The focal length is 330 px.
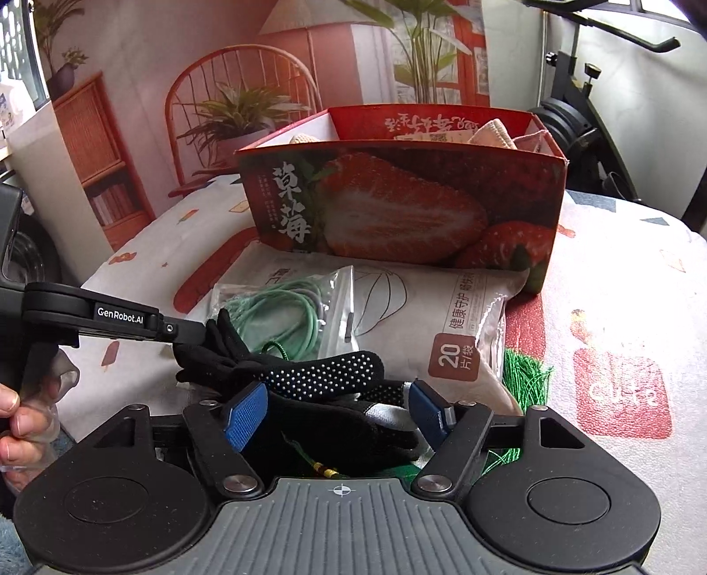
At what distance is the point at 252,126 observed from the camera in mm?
753

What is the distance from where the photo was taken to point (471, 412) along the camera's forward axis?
8.6 centimetres

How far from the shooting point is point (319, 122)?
0.423 meters

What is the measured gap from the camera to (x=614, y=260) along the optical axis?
0.278 meters

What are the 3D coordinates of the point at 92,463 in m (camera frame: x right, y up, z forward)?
(-0.054, -0.034, 0.052)

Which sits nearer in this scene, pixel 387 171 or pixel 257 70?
pixel 387 171

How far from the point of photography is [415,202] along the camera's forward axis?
0.259 metres

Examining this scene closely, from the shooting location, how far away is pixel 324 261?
0.334 m

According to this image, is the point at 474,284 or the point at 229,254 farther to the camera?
the point at 229,254

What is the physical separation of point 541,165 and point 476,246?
93mm

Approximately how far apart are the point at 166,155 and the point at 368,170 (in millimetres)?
764

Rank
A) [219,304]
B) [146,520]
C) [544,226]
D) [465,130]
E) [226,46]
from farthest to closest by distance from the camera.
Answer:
[226,46], [465,130], [219,304], [544,226], [146,520]

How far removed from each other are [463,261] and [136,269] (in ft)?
1.457

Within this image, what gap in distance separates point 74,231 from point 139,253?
1010mm

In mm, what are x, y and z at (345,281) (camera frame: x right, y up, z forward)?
(6, 21, 255)

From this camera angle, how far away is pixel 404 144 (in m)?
0.229

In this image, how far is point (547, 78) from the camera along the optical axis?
35.69 inches

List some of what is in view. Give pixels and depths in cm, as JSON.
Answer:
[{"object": "black glove", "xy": [318, 372], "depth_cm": 15.0}, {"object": "green tassel", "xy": [526, 376], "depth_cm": 20.2}, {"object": "red strawberry box", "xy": [398, 199], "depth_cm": 26.5}, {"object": "white mask packet", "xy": [442, 301], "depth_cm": 22.5}]
